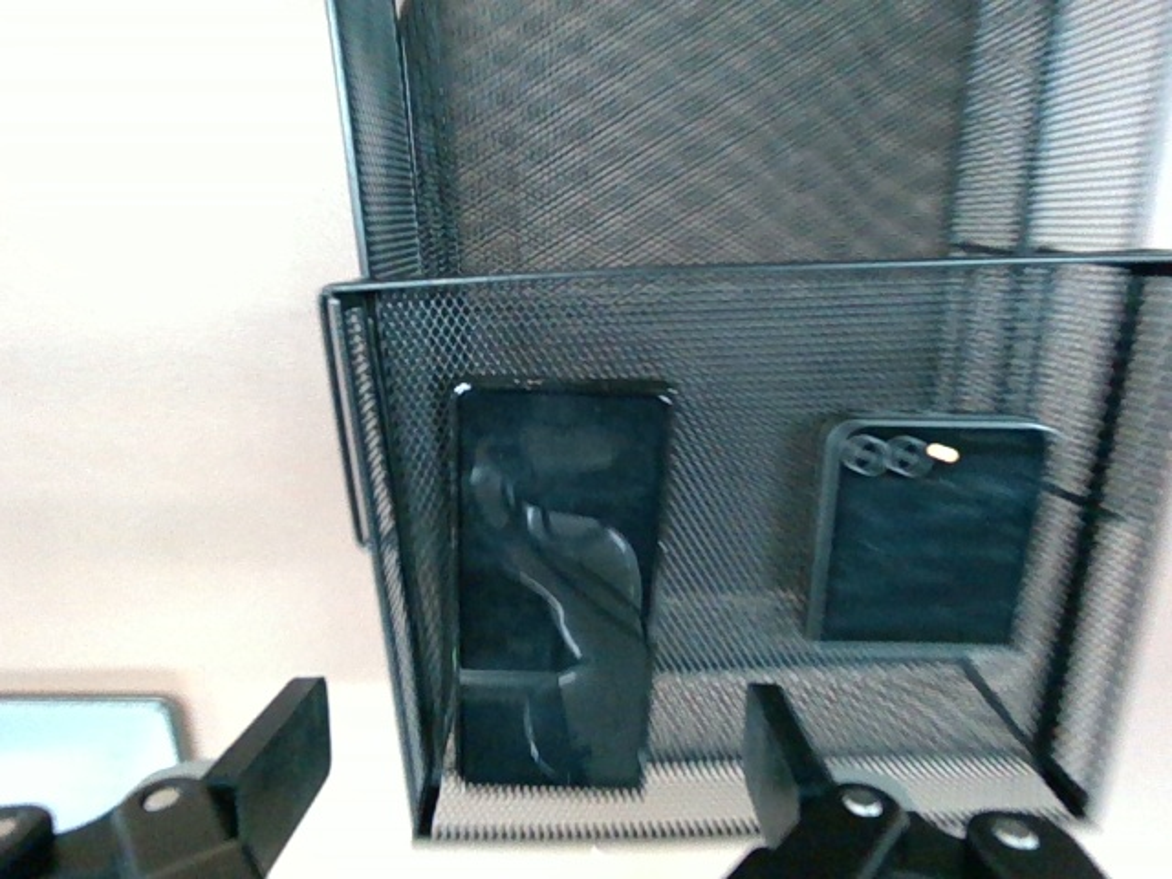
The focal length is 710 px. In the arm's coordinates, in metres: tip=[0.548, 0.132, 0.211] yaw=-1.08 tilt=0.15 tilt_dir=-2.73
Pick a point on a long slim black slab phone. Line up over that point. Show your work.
Long slim black slab phone: pixel (559, 550)
Where the gripper would land: (558, 560)
Offset right in the image ≈ 0.001 m
Offset up in the image ≈ 0.003 m
Image right, in the arm's axes = (cos(yaw), sin(yaw)) = (cos(-1.08), sin(-1.08)) = (0.471, -0.882)
Image up, in the arm's axes = (-sin(yaw), cos(yaw)) = (0.882, 0.471)
Move = offset right · image right + offset up · image up = 0.001 · (0.471, -0.882) + 0.003 · (0.882, 0.471) = (0.003, 0.001) m
Target = tip + move = (0.548, 0.132) + (0.003, 0.001) = (0.551, 0.133) m
Length of the move = √(0.003² + 0.001²) = 0.003 m
Already lined up (within 0.02 m)? 0.003 < 0.02, so yes
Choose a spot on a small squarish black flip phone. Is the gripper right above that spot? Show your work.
Small squarish black flip phone: pixel (933, 530)
Where the gripper would land: (558, 560)
Offset right in the image ≈ 0.122 m
Offset up in the image ≈ 0.011 m
Image right, in the arm's axes = (cos(yaw), sin(yaw)) = (cos(-1.08), sin(-1.08)) = (0.471, -0.882)
Image up, in the arm's axes = (-sin(yaw), cos(yaw)) = (0.882, 0.471)
Move = offset right · image right + offset up · image up = 0.122 · (0.471, -0.882) + 0.011 · (0.882, 0.471) = (0.067, -0.102) m
Target = tip + move = (0.548, 0.132) + (0.067, -0.102) = (0.615, 0.030) m
Length of the move = √(0.067² + (-0.102)²) = 0.122 m
Lined up (within 0.02 m)? 0.122 ≥ 0.02, so no
